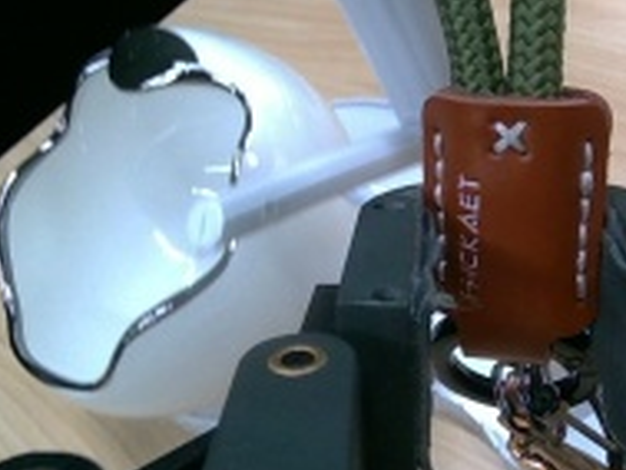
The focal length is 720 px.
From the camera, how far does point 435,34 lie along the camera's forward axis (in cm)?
11.3

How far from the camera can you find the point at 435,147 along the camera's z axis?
84 millimetres

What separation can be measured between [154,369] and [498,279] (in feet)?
0.497

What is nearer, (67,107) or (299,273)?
(299,273)

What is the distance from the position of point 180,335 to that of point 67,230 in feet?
0.362

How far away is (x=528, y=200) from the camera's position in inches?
3.18

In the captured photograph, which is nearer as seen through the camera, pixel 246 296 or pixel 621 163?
pixel 246 296

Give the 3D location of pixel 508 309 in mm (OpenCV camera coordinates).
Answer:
(24, 9, 85)

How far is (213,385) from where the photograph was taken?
22.8 centimetres

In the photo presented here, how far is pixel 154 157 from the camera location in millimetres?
303

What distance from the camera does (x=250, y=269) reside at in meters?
0.209

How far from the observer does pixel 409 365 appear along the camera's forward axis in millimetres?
73

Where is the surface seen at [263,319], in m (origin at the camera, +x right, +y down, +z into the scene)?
(-0.013, 0.025, 0.219)

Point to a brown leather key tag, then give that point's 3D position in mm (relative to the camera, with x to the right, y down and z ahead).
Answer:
[515, 216], at (24, -2, 82)

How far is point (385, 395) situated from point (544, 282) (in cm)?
2.4

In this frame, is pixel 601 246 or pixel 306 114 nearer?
pixel 601 246

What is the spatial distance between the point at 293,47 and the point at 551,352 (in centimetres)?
37.6

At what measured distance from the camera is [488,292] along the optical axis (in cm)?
8.5
